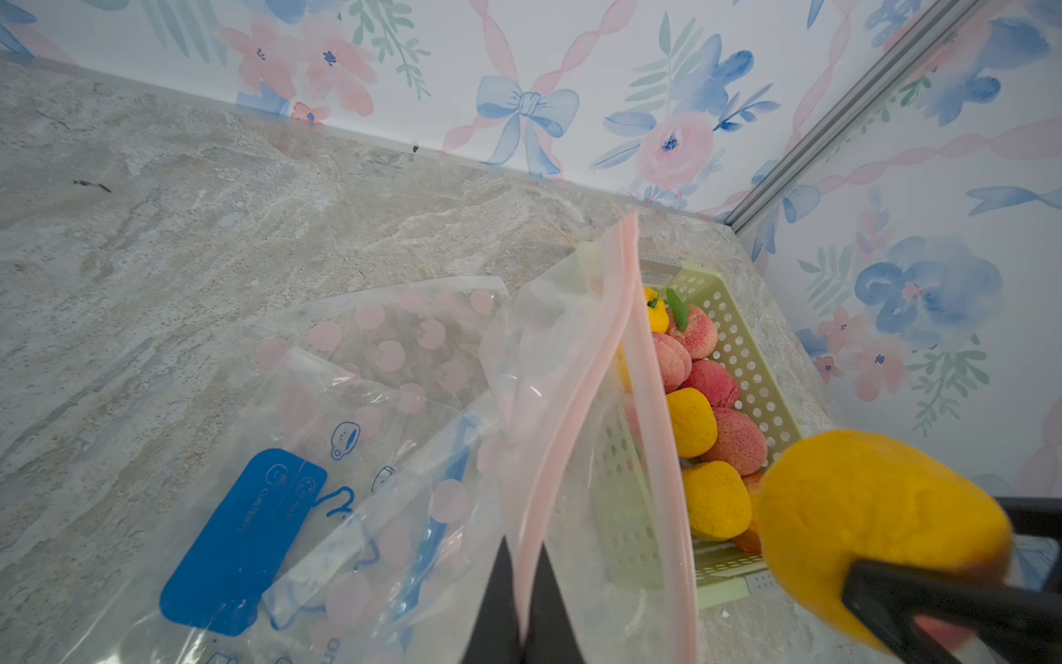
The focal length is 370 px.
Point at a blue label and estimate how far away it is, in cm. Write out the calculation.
Location: (242, 540)
Endpoints: (207, 523), (281, 562)
Apparent span = √((281 - 207)² + (562 - 523)²) = 84 px
Physical span ≈ 4.8 cm
Depth = focal length × physical span / apparent span = 370 × 4.8 / 84 = 21.1 cm
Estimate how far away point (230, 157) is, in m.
0.36
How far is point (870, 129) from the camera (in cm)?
58.4
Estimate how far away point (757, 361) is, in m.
0.41
